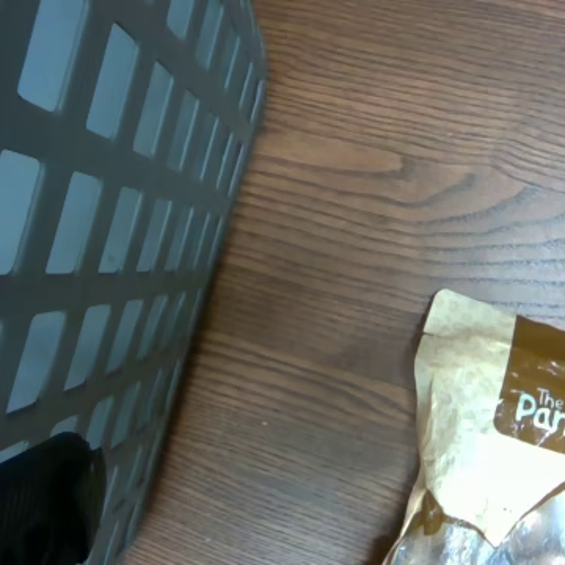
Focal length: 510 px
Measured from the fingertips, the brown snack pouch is 0.18 metres away.
